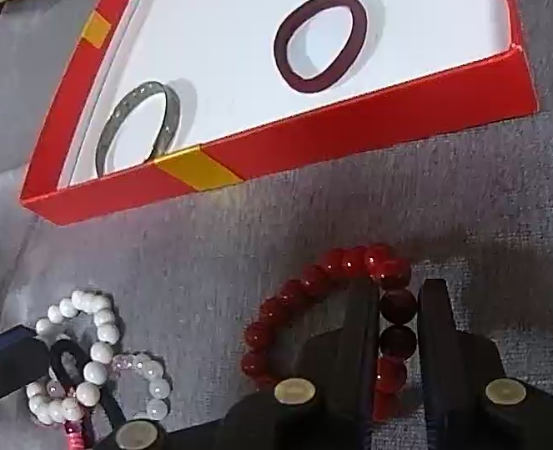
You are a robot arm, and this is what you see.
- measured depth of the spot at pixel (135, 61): 30.8 cm
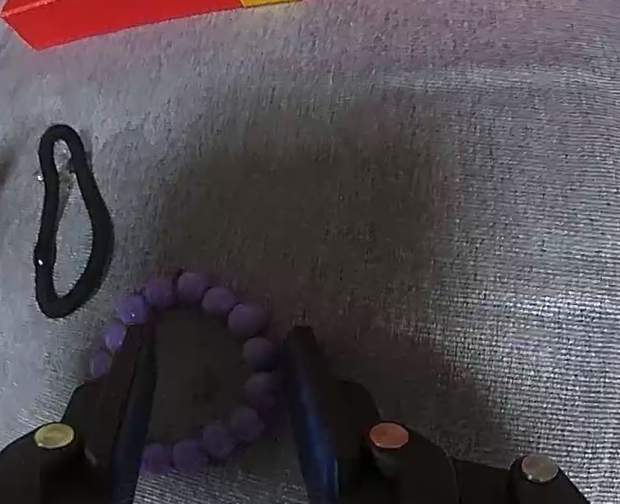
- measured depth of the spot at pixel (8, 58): 21.9 cm
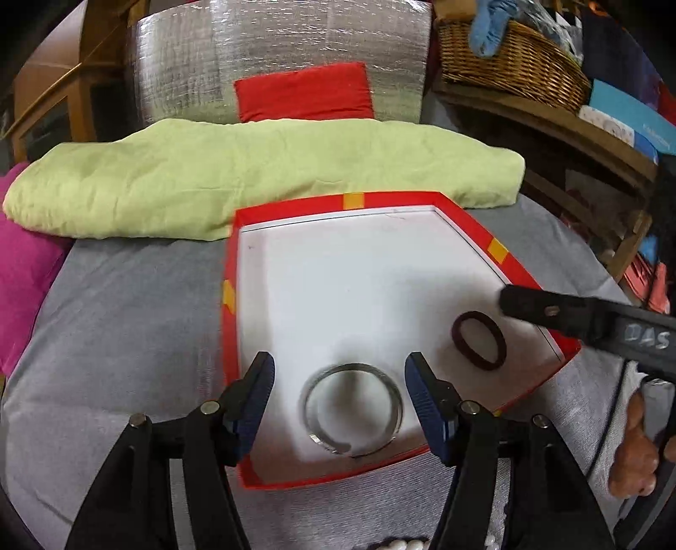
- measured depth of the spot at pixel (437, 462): 12.5 cm
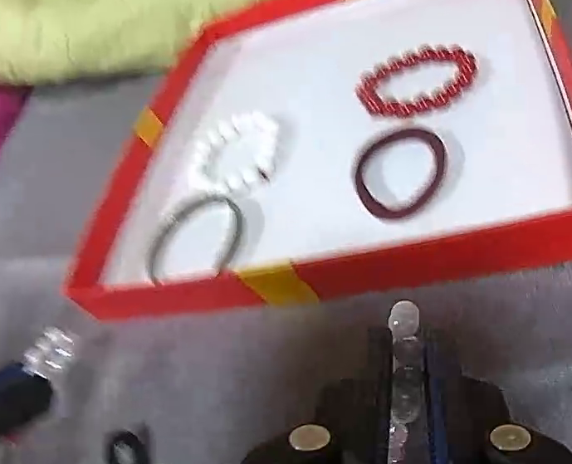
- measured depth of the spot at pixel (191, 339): 23.4 cm
